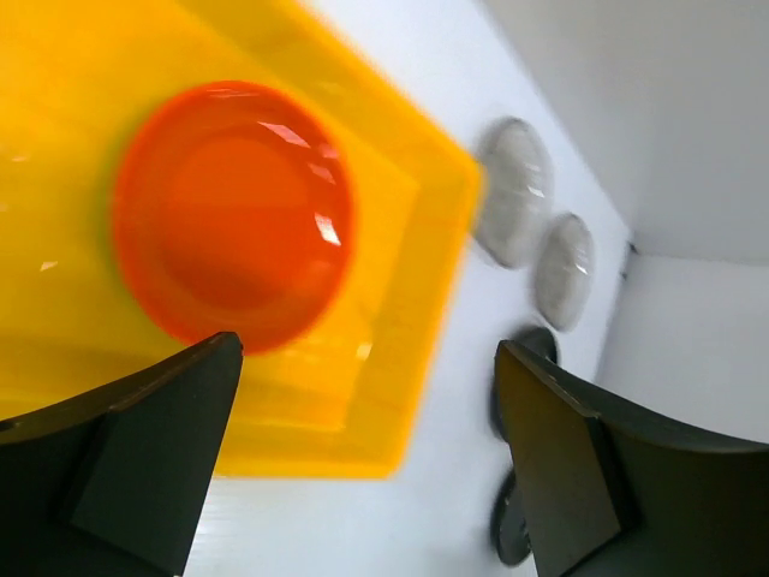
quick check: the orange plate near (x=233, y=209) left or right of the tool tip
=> left
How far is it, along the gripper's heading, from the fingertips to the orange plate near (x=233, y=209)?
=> 5.0 in
